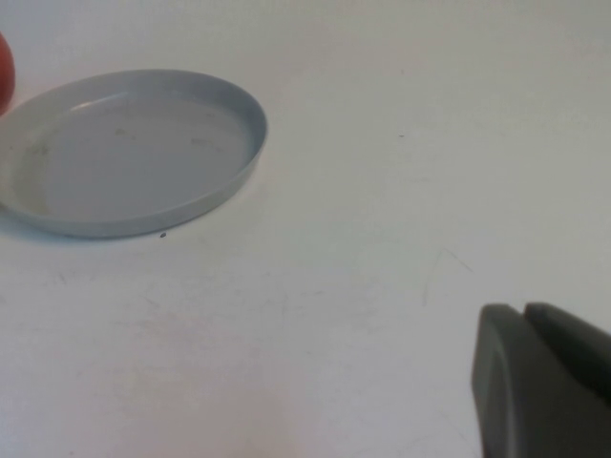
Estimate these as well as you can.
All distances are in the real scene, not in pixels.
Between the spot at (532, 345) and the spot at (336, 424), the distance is 16.5 cm.
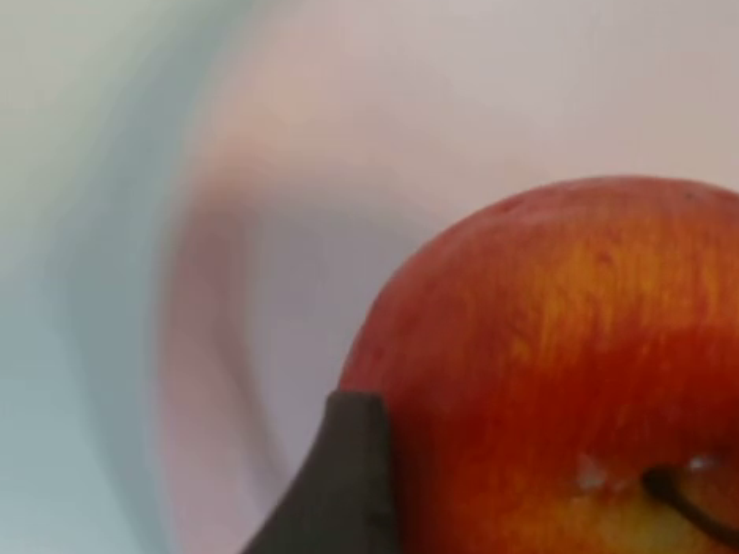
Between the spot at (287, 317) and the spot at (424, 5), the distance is 7.0 cm.
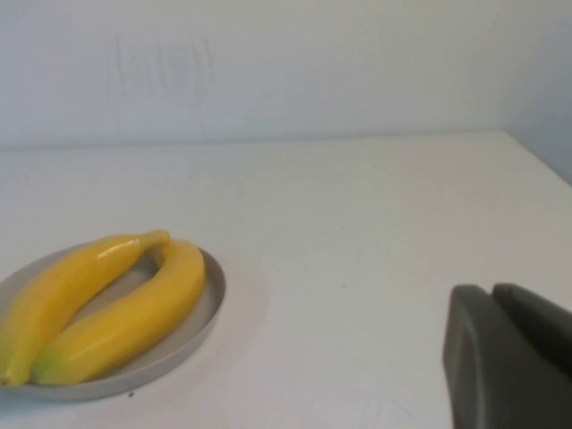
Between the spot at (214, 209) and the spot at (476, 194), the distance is 29.2 cm.
